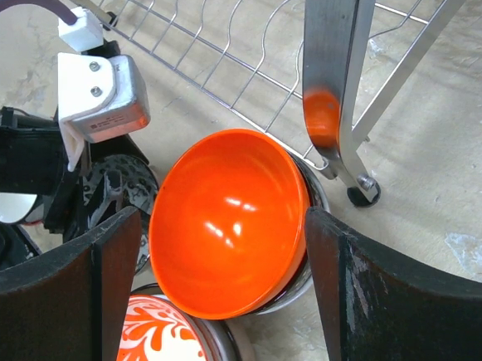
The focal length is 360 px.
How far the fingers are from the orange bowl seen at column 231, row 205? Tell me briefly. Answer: The orange bowl seen at column 231, row 205 sits 3.8 inches from the gripper's fingertips.
